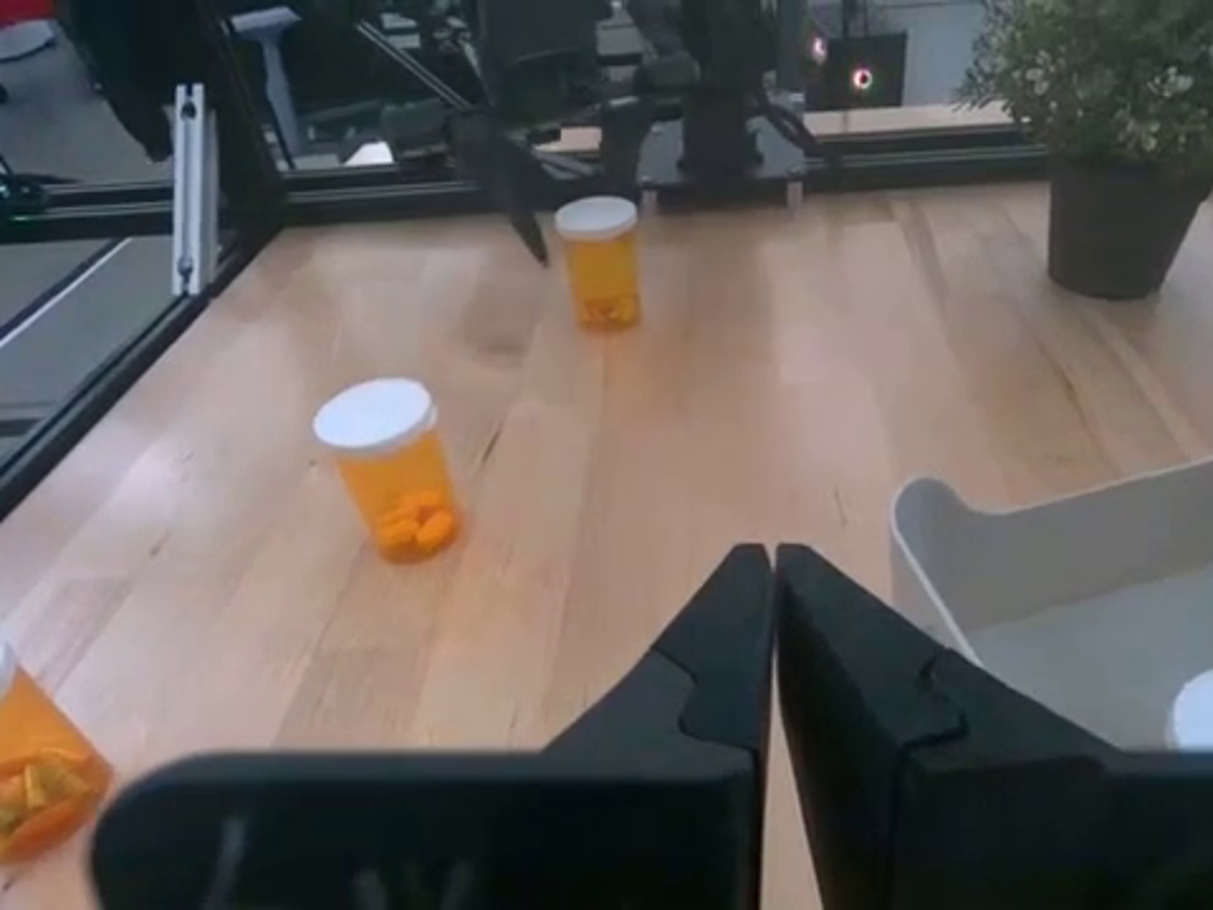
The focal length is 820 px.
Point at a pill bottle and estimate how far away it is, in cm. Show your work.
Position in the image: (380, 418)
Endpoints: (358, 386), (444, 546)
Size in the image = sqrt((444 - 358)^2 + (546 - 386)^2) = 182 px
Actual size ≈ 7.5 cm
Distance = focal length * actual size / size in the image = 820 * 7.5 / 182 = 33.8 cm
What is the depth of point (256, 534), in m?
0.36
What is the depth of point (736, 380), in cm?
43.1
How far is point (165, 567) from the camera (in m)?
0.35
